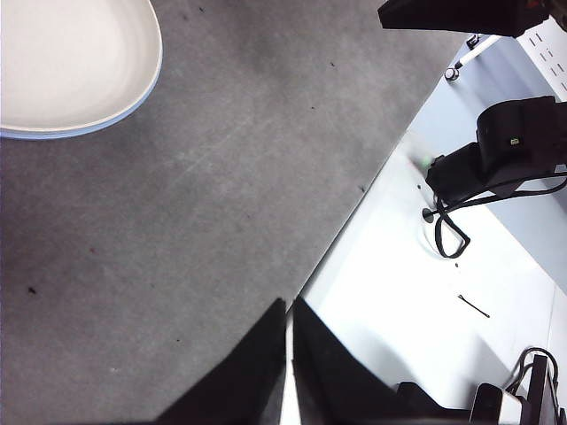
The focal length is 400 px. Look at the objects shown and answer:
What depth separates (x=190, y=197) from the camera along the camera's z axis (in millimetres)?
332

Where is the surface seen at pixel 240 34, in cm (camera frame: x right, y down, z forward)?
(-5.2, -18.5, 42.0)

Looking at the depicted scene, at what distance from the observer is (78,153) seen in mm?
293

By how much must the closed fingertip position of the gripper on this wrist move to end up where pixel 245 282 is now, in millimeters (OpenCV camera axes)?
(-38, 29, 212)

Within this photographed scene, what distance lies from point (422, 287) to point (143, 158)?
0.319 meters

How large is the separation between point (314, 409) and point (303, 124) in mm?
374

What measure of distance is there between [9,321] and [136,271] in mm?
79

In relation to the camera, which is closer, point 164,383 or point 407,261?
point 164,383

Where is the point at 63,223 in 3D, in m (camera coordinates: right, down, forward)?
(-0.153, 0.007, 0.274)

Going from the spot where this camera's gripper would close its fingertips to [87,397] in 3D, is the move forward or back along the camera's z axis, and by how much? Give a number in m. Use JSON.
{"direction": "forward", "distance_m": 0.128}

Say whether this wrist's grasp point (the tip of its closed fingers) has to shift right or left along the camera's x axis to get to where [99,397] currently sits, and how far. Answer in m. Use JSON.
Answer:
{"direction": "left", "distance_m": 0.121}

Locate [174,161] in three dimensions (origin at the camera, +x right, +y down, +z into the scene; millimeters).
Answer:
(-96, -43, 334)

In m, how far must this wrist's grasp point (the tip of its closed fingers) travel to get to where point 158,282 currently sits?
0.200

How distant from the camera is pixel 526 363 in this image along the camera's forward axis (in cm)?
50.7

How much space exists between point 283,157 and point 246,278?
5.18 inches

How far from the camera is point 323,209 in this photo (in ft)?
1.338

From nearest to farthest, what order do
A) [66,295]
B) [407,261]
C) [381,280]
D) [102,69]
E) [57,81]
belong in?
[66,295] < [57,81] < [102,69] < [381,280] < [407,261]

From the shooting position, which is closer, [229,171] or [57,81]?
[57,81]

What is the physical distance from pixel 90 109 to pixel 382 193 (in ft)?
1.009

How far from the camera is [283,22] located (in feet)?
1.519

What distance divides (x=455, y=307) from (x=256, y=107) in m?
0.319

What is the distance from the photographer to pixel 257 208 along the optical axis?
0.365 metres

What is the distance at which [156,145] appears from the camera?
330 millimetres

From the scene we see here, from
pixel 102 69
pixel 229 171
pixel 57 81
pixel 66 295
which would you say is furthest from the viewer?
pixel 229 171

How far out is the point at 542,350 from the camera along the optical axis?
53.7cm

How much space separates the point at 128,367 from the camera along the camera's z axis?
268mm

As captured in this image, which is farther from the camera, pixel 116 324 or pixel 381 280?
pixel 381 280
